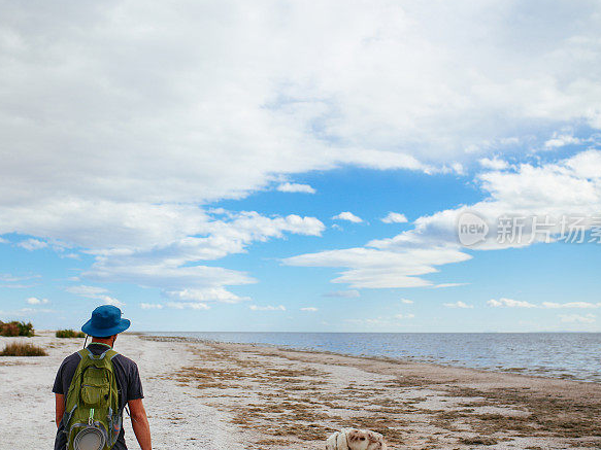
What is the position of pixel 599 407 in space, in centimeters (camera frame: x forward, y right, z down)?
(1467, 861, 531)

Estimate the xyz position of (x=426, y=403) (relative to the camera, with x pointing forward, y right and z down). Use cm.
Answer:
(1488, 373, 536)

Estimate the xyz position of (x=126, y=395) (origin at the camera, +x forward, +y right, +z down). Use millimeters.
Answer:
(3809, -1381, 1361)

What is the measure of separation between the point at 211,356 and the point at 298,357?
627 centimetres

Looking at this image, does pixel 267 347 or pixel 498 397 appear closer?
pixel 498 397

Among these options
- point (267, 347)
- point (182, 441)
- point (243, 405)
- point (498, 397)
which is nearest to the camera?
point (182, 441)

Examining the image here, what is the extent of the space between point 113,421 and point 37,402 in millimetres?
10031

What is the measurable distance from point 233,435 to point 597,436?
7.78 meters

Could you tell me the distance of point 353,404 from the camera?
1424 cm

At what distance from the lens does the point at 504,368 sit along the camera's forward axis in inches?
1242

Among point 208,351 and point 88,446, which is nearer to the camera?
point 88,446

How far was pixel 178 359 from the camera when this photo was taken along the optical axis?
1100 inches

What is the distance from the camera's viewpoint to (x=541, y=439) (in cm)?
1041

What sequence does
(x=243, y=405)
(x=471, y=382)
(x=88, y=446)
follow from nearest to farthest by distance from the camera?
(x=88, y=446)
(x=243, y=405)
(x=471, y=382)

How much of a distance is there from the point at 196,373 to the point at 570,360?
112 feet

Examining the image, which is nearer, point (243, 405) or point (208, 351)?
point (243, 405)

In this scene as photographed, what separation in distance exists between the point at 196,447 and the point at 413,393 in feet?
34.2

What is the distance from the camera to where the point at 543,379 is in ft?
77.3

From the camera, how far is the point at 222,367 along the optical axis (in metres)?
25.1

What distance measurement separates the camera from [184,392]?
14774 mm

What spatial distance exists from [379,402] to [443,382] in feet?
22.9

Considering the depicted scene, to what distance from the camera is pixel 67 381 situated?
3712 millimetres

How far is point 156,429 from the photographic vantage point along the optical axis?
9.47 meters
